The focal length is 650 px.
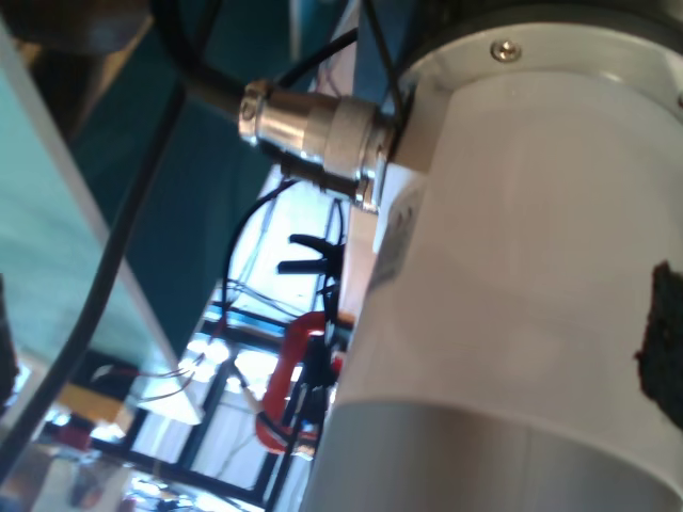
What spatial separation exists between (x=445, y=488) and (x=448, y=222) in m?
0.08

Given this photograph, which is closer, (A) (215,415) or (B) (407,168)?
(B) (407,168)

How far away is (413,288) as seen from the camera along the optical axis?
186mm

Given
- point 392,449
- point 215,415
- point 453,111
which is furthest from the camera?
point 215,415

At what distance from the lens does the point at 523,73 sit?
0.20 metres

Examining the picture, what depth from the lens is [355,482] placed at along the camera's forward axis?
16.1 centimetres

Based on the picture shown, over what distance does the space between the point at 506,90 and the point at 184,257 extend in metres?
0.73

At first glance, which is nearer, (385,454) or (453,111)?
(385,454)

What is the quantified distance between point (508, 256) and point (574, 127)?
4.3 centimetres

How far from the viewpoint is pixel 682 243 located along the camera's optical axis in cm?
19.5

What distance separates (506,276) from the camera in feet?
0.56

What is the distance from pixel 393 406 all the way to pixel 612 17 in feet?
0.39

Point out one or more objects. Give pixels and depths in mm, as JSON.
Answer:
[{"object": "white arm casing", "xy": [512, 268], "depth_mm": 173}, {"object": "metal connector", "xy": [311, 128], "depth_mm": 210}]

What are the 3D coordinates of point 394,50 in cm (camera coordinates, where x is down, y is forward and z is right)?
(-6.9, 21.5, 1.8)

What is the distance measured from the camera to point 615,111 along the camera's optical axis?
0.18 metres

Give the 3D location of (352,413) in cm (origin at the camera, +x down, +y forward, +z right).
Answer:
(4.2, 17.9, 0.4)

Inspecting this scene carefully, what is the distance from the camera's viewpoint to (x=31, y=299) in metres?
0.80

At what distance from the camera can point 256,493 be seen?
5.849 feet
